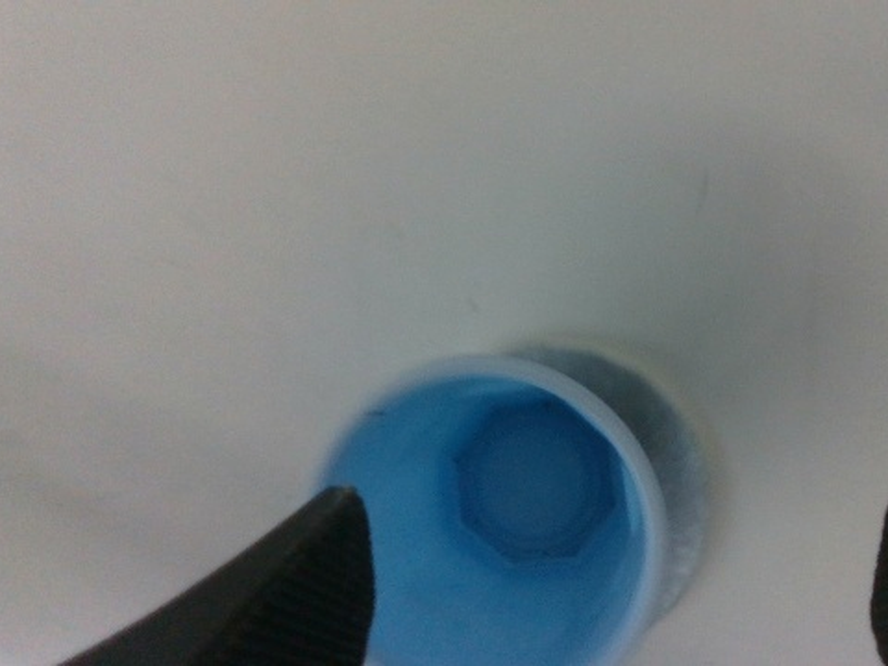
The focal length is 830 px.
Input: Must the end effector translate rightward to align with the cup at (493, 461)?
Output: No
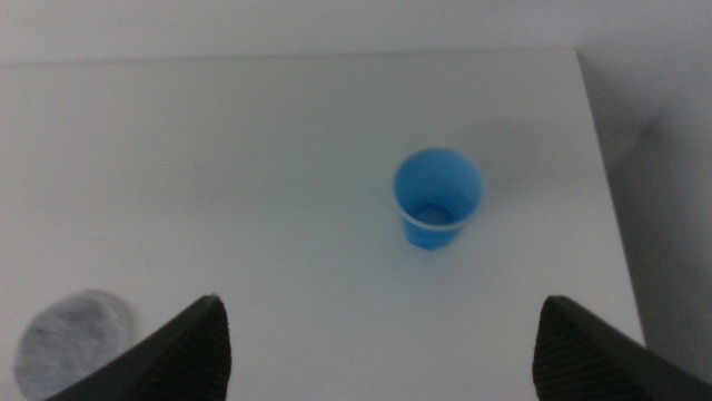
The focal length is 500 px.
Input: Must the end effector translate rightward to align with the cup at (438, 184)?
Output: Yes
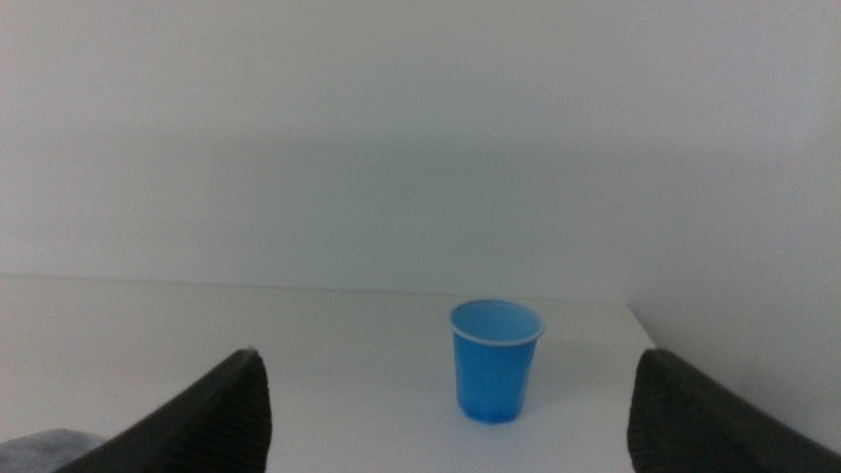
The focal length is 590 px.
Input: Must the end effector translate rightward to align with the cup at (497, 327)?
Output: Yes
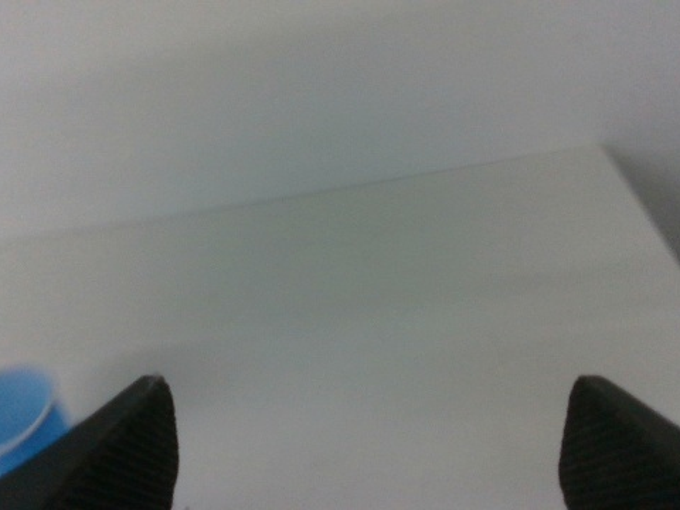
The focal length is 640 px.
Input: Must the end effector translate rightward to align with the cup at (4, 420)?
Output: No
